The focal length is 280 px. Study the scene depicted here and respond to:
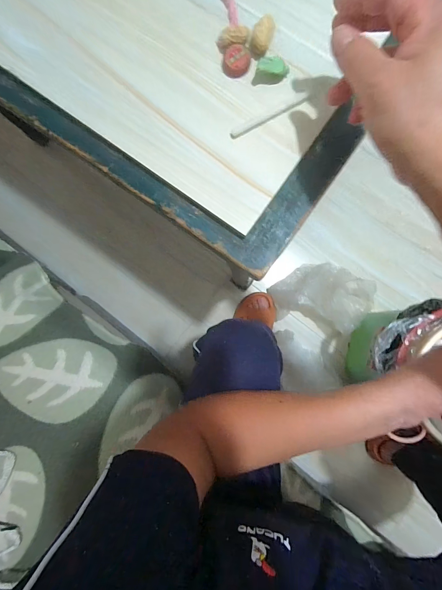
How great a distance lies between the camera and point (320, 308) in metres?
0.712

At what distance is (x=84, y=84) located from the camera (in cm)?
27.5

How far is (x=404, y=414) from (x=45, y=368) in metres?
0.461

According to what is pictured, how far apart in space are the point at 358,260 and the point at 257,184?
65.8 centimetres

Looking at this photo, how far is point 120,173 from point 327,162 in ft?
0.658

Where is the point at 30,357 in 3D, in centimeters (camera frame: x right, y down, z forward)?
(-28.6, 9.4, 42.6)

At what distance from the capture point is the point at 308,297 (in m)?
0.726

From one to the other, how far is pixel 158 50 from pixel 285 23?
0.122 m

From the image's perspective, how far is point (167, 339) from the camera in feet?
2.687

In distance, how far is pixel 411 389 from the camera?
9.94 inches

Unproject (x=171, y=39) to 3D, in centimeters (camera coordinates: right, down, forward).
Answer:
(-4.8, -24.8, 27.4)

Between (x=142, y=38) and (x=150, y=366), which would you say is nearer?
(x=142, y=38)

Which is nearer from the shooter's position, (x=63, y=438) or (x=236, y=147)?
(x=236, y=147)

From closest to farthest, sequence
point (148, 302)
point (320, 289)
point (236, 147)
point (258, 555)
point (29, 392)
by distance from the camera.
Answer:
1. point (258, 555)
2. point (236, 147)
3. point (29, 392)
4. point (320, 289)
5. point (148, 302)

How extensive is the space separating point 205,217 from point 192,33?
0.178m

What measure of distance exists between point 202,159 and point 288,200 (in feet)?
0.297

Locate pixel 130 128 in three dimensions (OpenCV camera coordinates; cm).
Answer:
(-8.7, -15.9, 27.2)

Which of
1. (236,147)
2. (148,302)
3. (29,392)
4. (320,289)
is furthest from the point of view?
(148,302)

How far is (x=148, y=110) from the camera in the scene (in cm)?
27.3

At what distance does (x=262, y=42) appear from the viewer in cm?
25.2

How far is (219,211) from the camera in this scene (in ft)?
0.868

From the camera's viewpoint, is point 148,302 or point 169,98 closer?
point 169,98

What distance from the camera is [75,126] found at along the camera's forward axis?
277 millimetres
